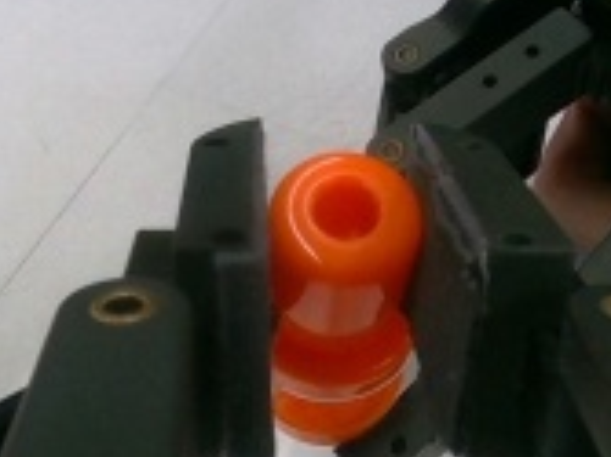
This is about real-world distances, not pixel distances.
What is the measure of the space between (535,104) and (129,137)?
0.461 ft

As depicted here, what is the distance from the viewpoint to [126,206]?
0.236 m

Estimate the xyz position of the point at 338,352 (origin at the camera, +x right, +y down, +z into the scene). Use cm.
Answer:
(0.4, 1.6, 10.4)

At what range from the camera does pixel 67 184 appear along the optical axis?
23.8cm

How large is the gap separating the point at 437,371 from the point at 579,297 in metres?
0.021

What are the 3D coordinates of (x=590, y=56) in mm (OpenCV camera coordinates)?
(55, -33, 156)

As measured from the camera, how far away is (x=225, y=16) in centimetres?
30.9

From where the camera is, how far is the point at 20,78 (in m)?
0.267

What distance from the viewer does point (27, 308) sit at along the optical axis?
0.677ft

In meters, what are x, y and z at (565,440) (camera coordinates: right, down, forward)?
(0.025, 0.021, 0.077)

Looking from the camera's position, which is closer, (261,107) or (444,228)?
(444,228)

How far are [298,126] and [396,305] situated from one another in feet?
0.575

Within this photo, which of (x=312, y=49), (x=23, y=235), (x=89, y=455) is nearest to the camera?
(x=89, y=455)

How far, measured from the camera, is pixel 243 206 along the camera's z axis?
0.086m

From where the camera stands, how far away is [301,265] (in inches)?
3.79

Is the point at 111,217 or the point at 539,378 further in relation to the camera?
the point at 111,217

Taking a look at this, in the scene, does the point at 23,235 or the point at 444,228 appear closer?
the point at 444,228

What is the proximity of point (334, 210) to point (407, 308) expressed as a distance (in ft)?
0.054

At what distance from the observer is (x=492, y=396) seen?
84 millimetres

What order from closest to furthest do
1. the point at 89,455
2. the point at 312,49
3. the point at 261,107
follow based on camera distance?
the point at 89,455, the point at 261,107, the point at 312,49

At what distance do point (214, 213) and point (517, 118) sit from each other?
0.092 meters

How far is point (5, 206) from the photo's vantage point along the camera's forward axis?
0.228 meters

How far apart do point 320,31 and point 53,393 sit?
0.874ft
